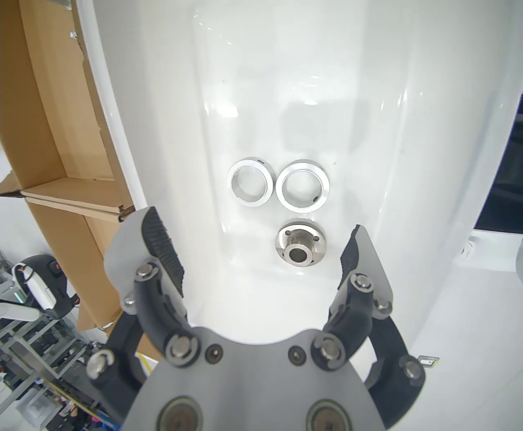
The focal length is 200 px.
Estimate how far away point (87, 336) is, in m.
2.846
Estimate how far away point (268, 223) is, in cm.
22.3
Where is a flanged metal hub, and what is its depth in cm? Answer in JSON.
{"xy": [301, 247], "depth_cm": 19.7}
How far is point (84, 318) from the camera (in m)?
0.426
